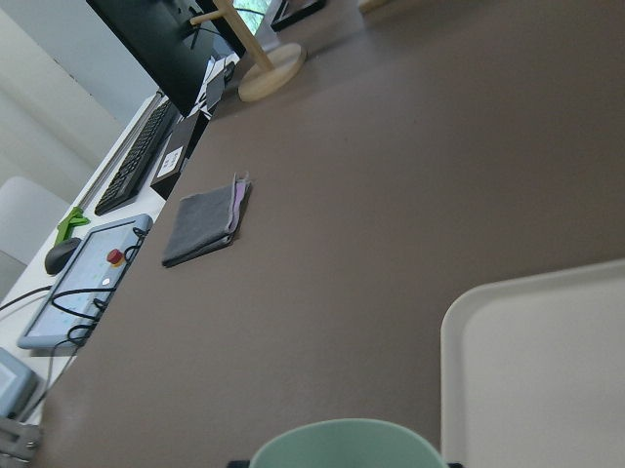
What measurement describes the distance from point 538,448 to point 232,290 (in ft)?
1.116

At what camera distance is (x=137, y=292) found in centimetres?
61.8

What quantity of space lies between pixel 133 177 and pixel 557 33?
0.939 meters

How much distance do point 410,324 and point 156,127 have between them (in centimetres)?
108.0

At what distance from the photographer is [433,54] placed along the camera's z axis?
0.603 metres

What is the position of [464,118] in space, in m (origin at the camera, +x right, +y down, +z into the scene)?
(0.163, -0.127, 0.488)

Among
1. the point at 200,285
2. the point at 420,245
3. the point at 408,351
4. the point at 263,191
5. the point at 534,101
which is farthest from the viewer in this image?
the point at 263,191

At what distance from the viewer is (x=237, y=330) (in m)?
0.468

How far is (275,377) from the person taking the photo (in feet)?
1.319

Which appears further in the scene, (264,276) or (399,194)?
(264,276)

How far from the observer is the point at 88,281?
0.869 metres

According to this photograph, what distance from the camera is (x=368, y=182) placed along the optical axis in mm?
507

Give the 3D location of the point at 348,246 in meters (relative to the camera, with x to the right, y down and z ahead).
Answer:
(0.036, 0.010, 0.459)

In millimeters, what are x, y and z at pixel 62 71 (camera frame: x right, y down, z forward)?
(-1066, -705, 1931)

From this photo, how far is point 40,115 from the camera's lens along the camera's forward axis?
2126mm

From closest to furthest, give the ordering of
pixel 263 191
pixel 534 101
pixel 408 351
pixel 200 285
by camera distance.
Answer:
pixel 408 351 < pixel 534 101 < pixel 200 285 < pixel 263 191

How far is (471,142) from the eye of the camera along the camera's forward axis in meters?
0.459

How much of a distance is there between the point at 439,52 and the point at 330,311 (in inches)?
15.38

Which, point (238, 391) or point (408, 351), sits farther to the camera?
point (238, 391)

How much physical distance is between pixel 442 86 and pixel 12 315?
1.046 metres

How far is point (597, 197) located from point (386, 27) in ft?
1.620

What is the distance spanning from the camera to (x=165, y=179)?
2.977 feet

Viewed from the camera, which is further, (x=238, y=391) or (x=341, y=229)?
(x=341, y=229)
